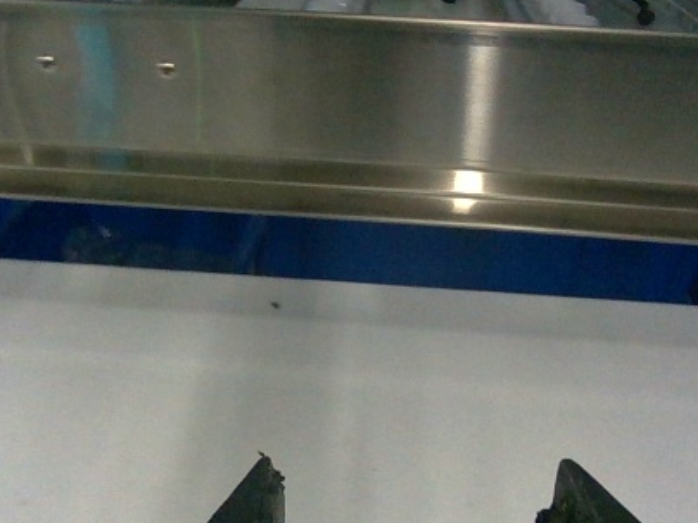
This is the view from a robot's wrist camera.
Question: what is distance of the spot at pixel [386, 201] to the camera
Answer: About 367 mm.

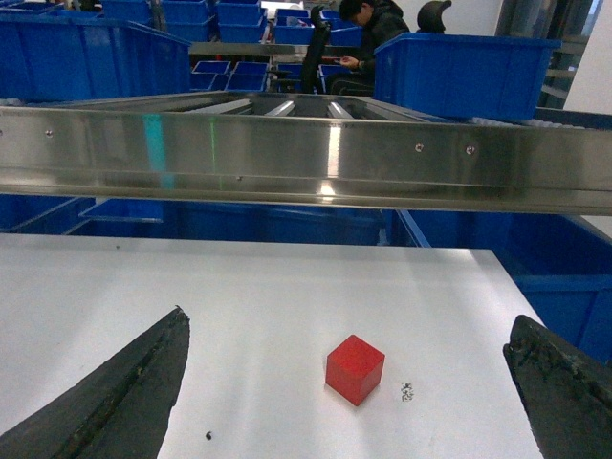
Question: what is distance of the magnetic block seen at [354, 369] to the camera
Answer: About 308 mm.

